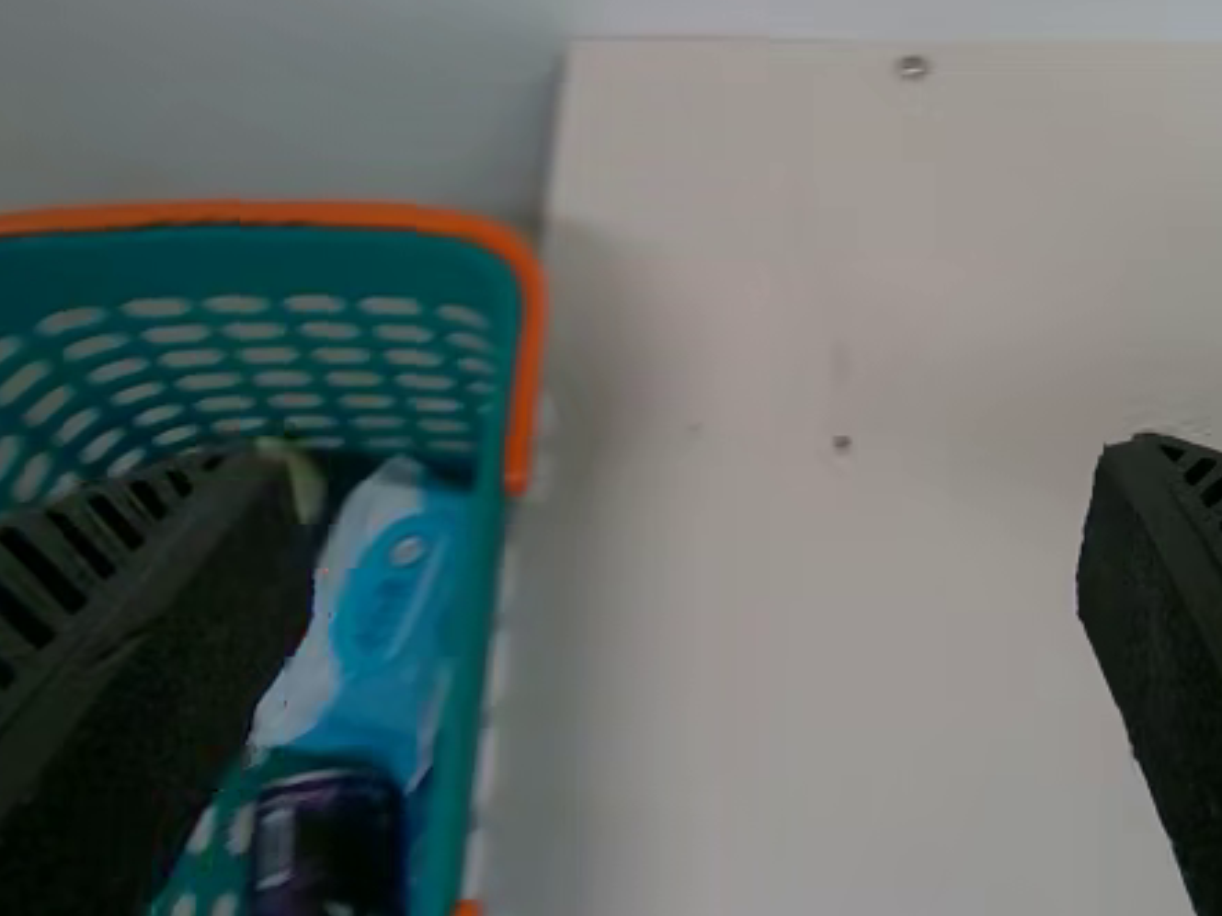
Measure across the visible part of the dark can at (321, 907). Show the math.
Actual size ≈ 5.9 cm
Opposite edges: (246, 907), (401, 907)
Apparent size = 401 − 246 = 155 px
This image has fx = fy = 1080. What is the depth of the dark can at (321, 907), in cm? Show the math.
Distance = focal length × actual size ÷ apparent size = 1080 × 5.9 ÷ 155 = 41.1 cm
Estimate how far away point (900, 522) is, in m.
0.413
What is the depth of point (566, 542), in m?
0.408
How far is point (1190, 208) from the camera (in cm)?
49.0
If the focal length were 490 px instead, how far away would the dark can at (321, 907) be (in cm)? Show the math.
Distance = focal length × actual size ÷ apparent size = 490 × 5.9 ÷ 155 = 18.7 cm
